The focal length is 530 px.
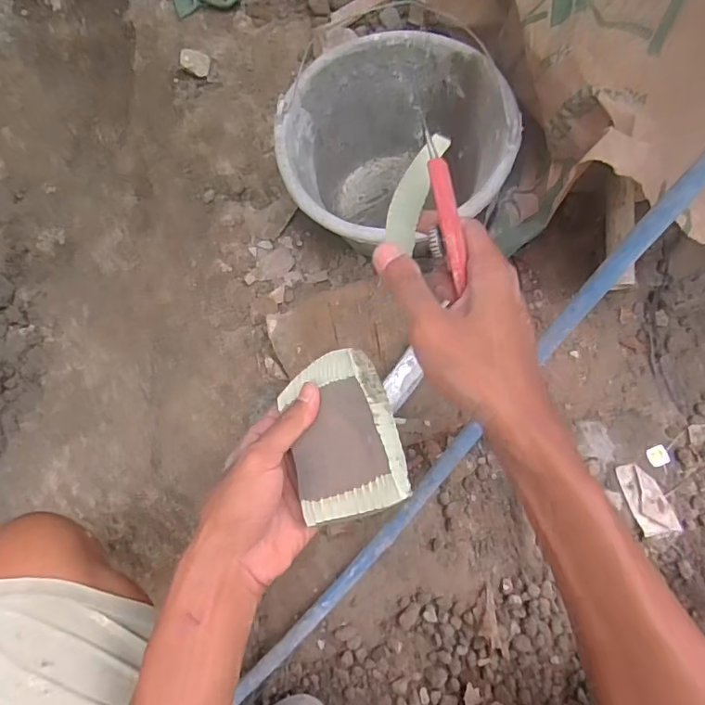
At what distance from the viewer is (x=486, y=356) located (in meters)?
0.293

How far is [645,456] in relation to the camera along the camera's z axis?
661 mm

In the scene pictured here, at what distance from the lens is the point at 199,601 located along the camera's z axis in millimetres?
329

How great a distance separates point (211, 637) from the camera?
0.325 meters

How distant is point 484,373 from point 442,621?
43.5 centimetres

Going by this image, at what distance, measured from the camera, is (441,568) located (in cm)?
62.3

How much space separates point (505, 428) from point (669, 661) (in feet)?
0.440

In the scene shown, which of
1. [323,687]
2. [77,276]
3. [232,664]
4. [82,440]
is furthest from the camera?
[77,276]

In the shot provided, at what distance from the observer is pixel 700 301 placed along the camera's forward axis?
2.391 ft

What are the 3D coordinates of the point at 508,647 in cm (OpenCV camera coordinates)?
(17.8, 33.5, 60.0)

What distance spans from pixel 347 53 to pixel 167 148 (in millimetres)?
306

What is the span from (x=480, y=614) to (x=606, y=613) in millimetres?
379

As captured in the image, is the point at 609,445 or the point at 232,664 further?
the point at 609,445

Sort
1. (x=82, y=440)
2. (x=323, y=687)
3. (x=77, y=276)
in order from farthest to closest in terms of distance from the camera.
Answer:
(x=77, y=276), (x=82, y=440), (x=323, y=687)

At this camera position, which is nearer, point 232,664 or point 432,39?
point 232,664

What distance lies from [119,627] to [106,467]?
0.325m

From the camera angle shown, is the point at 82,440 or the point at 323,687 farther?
the point at 82,440

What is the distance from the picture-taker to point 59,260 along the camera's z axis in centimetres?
75.0

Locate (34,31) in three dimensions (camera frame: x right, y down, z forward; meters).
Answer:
(-0.531, -0.537, 0.881)

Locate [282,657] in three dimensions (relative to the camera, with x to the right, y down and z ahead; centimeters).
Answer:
(-7.7, 33.7, 58.3)

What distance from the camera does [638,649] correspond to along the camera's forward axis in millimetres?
262

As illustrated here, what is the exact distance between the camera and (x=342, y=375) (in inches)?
13.98

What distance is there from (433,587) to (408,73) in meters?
0.614
